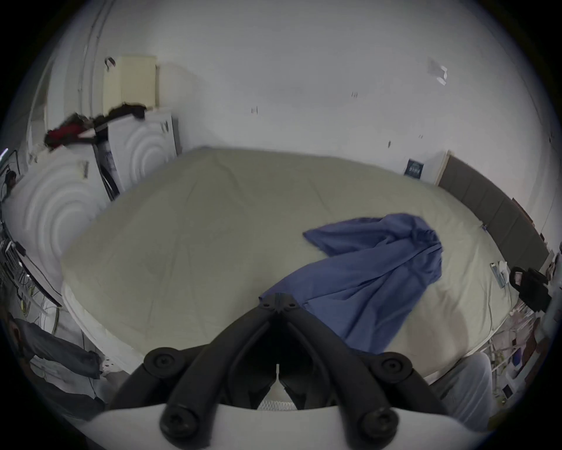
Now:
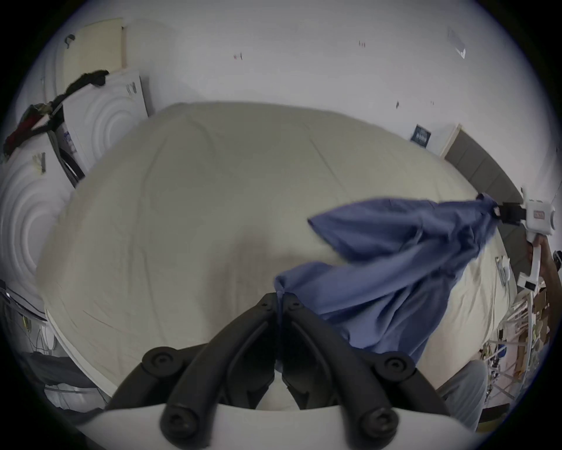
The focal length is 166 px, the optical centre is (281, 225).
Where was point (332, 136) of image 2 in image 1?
[328, 177]
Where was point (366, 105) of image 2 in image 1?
[361, 147]
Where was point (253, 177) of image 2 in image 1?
[267, 207]
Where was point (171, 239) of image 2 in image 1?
[209, 241]
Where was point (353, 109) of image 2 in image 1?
[350, 152]
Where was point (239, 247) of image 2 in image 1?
[257, 247]
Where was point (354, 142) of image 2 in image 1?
[346, 181]
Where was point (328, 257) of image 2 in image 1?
[317, 258]
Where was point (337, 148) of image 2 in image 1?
[331, 186]
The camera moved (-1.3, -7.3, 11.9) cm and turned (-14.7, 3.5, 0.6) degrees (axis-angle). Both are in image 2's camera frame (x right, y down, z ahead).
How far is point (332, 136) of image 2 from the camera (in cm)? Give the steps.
Match in image 1: (328, 177)
Lens distortion: too large to triangulate
Depth ≈ 48.6 cm
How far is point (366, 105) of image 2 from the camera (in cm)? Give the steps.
Match in image 1: (361, 147)
Lens distortion: too large to triangulate
Depth ≈ 73.8 cm
